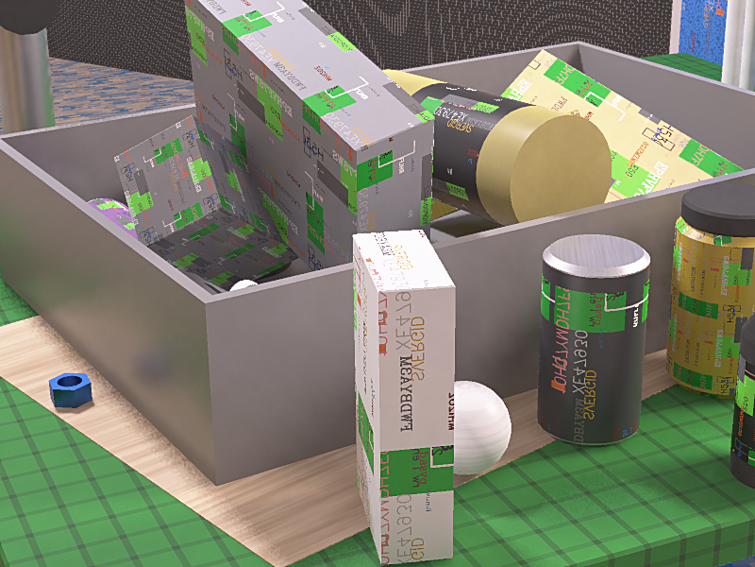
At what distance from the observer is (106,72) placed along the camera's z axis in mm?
4459

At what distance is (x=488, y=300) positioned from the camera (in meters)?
0.95

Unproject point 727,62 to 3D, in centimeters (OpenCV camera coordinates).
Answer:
(36.4, -23.0, 151.2)

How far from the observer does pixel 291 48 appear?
3.214 ft

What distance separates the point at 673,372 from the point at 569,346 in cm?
13.2

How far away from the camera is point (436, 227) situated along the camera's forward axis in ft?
4.22

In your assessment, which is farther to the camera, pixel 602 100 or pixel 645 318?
pixel 602 100

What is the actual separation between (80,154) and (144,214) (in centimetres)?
20.7

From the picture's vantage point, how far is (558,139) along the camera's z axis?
3.228ft

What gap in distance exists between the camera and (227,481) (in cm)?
88.1

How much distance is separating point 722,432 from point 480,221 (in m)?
0.41

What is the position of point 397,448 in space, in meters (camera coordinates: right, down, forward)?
(0.011, 0.087, 0.770)

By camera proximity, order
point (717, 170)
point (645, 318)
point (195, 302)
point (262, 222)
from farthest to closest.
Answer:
point (717, 170) → point (262, 222) → point (645, 318) → point (195, 302)

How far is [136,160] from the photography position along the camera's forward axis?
1018 mm

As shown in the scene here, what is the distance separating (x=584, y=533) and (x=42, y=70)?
728 mm

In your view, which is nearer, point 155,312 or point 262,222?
point 155,312

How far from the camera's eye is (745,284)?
940 millimetres

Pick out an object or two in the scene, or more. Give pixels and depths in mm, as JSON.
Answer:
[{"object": "box", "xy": [404, 394], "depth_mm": 758}]
